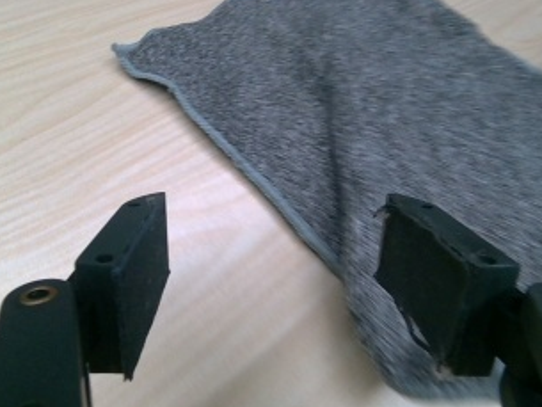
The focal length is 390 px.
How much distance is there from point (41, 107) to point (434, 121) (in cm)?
23.7

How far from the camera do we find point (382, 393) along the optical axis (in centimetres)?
15.5

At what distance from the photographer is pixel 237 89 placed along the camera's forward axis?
0.242 m

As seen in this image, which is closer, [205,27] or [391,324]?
[391,324]

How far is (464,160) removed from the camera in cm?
23.5

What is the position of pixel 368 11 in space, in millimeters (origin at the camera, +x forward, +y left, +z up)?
(320, -79, 157)

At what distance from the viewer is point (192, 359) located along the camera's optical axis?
0.492ft

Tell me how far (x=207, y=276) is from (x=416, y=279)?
0.102 metres

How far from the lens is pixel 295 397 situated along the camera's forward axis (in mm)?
149

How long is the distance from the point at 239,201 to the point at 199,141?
45mm

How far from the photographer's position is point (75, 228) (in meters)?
0.172

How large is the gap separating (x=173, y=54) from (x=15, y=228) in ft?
0.486

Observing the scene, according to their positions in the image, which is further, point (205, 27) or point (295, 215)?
point (205, 27)

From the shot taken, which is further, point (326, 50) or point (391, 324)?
point (326, 50)

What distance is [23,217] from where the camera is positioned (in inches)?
6.70

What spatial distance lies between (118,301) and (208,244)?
4.33 inches

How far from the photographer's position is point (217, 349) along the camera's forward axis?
0.505 feet

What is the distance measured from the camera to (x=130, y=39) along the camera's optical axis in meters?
0.255

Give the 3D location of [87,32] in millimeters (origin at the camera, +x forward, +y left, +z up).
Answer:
(252, 125, 116)

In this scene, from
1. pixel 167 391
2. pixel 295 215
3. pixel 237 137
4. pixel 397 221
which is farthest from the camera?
pixel 237 137

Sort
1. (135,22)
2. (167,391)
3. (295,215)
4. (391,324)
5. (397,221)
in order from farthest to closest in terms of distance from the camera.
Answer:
(135,22), (295,215), (391,324), (167,391), (397,221)

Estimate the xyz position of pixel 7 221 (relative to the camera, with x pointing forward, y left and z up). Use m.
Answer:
(0.168, 0.121, -0.008)

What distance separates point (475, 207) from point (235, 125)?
139 millimetres
